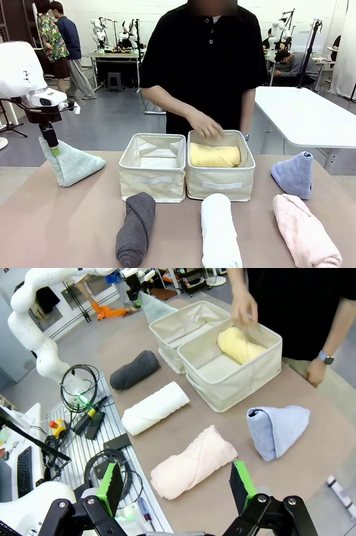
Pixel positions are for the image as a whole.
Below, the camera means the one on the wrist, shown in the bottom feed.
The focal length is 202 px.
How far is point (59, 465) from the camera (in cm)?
86.0
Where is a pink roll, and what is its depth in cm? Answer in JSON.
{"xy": [192, 464], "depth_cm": 46.9}
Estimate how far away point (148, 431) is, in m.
0.657
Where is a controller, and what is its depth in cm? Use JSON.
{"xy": [89, 419], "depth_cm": 95.7}
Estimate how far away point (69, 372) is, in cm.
90.9
